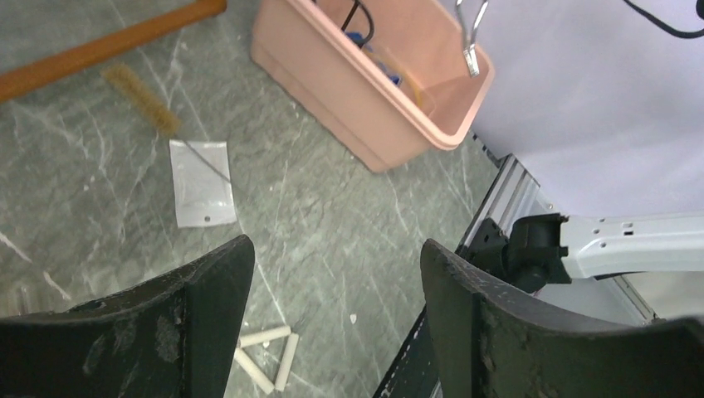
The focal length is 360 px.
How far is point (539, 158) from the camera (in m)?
0.697
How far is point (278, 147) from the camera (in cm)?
45.1
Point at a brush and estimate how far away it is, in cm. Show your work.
Pixel: (120, 76)
Edge pixels: (110, 66), (225, 181)
Size in pixels = √((225 − 110)² + (181 − 66)²) = 163 px
Real size ≈ 17.0 cm
Distance = focal length × real size ÷ size in pixels = 360 × 17.0 ÷ 163 = 37.5 cm
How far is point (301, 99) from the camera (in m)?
0.477
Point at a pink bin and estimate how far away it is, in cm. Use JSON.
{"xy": [392, 120], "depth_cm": 40.7}
